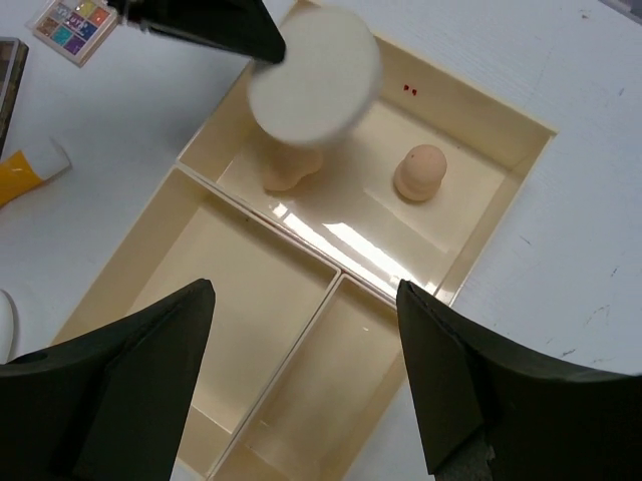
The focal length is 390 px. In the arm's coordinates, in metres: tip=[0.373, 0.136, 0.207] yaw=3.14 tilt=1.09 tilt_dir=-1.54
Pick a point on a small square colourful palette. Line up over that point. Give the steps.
Small square colourful palette: pixel (75, 22)
Going straight down, the gripper lands at: (323, 306)
Error right in the picture ≈ -0.257 m
Error up in the picture ≈ 0.289 m
Picture right, in the arm's axes = (cos(yaw), sin(yaw)) = (cos(3.14), sin(3.14)) = (-1.000, 0.002)
Picture up, in the arm's axes = (-sin(yaw), cos(yaw)) = (-0.002, -1.000)
Move = error right * picture right + error up * picture up = -0.257 * (-1.000, 0.002) + 0.289 * (-0.002, -1.000) = (0.256, -0.290) m
Target = tip + move = (0.373, 0.136) + (0.256, -0.290) = (0.629, -0.154) m
Length of the move = sqrt(0.256^2 + (-0.290)^2) = 0.387 m
Lined up already (within 0.02 m)? 0.387 >= 0.02, so no
